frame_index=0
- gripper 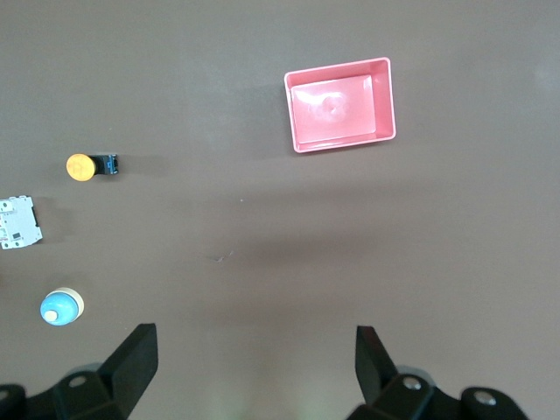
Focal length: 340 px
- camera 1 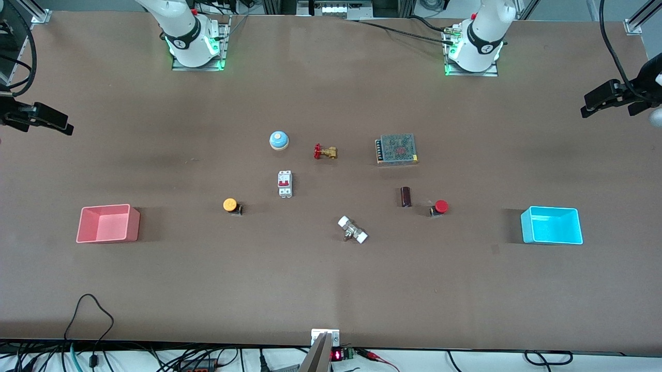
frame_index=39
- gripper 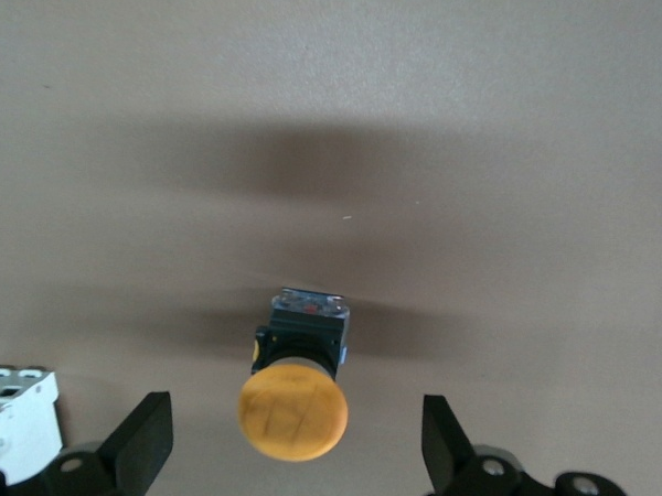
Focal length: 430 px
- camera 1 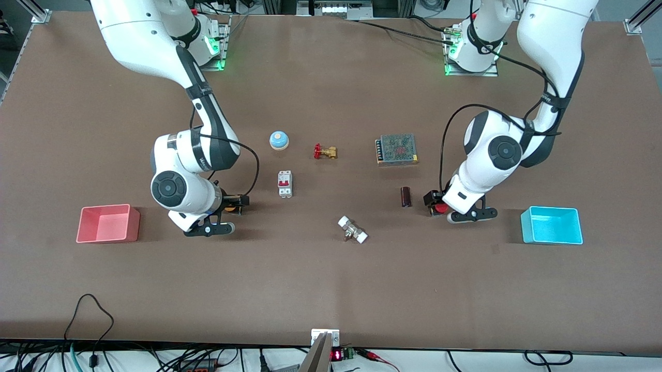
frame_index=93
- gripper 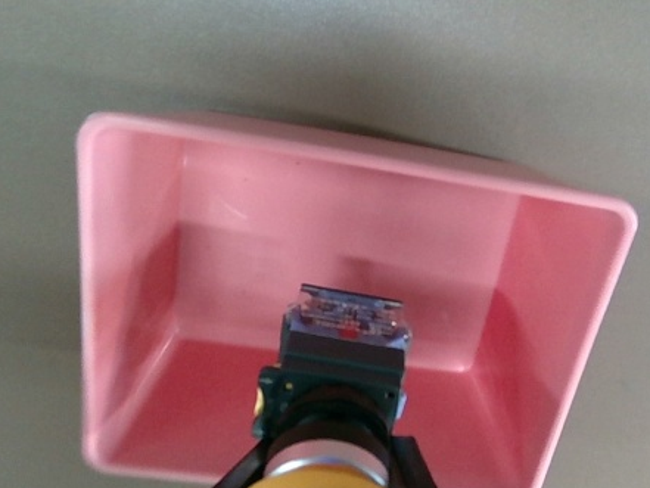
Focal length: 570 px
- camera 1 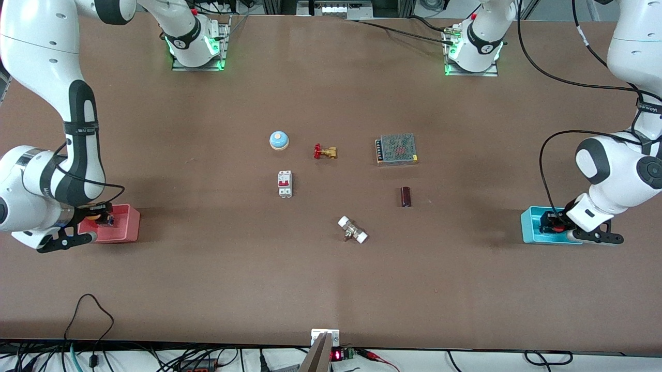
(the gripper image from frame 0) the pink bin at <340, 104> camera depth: 52.9 cm
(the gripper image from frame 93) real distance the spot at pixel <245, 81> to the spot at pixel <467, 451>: 15.6 cm
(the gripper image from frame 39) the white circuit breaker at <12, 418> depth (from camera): 20.2 cm
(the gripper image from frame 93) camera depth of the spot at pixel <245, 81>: 20.7 cm
